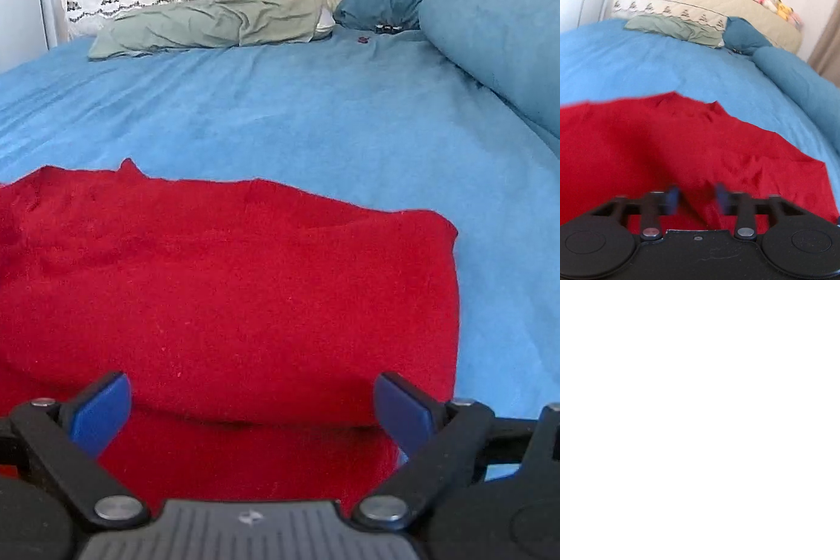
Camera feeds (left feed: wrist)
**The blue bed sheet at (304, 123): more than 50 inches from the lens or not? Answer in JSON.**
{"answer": false}

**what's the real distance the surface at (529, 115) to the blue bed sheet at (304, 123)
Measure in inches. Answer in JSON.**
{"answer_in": 10.5}

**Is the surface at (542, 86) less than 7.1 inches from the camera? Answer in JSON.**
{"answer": false}

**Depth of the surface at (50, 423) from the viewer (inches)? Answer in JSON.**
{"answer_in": 3.1}

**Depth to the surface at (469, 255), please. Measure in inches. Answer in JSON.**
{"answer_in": 10.1}

